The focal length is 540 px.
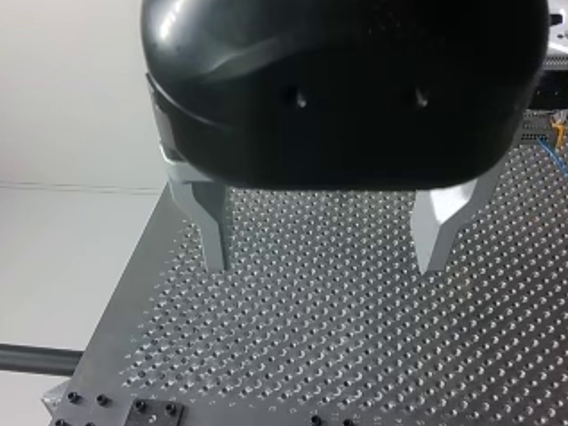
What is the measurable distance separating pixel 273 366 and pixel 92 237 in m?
1.339

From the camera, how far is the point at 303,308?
0.617 m

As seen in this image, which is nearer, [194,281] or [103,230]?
[194,281]

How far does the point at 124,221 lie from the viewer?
1809 millimetres

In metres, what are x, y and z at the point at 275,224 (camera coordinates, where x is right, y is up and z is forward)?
(-0.012, -0.016, 0.729)

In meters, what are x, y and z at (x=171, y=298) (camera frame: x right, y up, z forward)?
(-0.133, -0.100, 0.638)

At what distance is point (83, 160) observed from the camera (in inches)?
73.35

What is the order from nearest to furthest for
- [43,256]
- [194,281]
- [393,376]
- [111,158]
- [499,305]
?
[393,376] < [499,305] < [194,281] < [43,256] < [111,158]

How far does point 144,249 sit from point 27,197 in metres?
1.431

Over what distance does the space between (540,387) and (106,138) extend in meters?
1.567

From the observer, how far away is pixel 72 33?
1.565 metres

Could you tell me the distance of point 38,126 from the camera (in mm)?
1794

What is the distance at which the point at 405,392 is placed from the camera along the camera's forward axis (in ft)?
1.737

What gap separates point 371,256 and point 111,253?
1200mm

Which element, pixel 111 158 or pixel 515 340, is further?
pixel 111 158

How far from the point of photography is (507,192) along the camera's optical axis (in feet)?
2.490

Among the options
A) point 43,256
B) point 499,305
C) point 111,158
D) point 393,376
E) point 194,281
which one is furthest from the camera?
point 111,158

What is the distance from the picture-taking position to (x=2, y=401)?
4.383 feet

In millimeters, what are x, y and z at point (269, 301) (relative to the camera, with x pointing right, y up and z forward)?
(-17, -103, 627)

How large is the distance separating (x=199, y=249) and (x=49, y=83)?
48.80 inches

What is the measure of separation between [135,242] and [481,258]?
127.7 centimetres

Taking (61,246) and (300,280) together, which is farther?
(61,246)

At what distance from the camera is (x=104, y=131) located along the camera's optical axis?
177.4 centimetres
